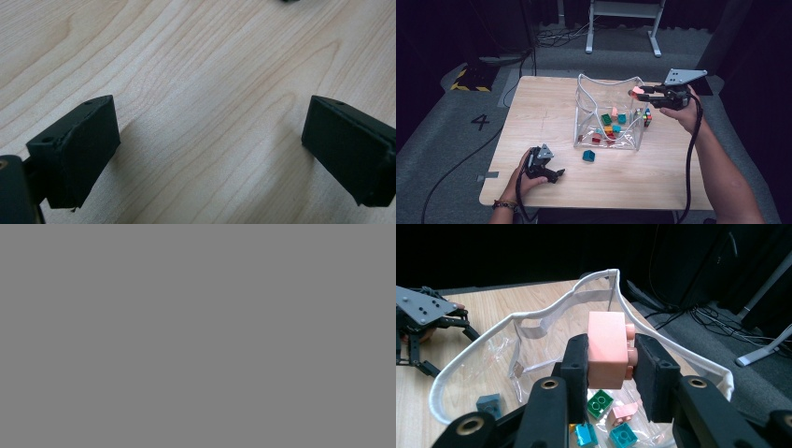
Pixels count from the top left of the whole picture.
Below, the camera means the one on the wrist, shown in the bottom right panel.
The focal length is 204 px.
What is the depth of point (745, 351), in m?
1.583
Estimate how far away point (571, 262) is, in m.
1.331
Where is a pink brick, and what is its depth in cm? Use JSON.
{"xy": [608, 347], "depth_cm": 9.7}
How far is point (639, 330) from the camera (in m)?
0.238
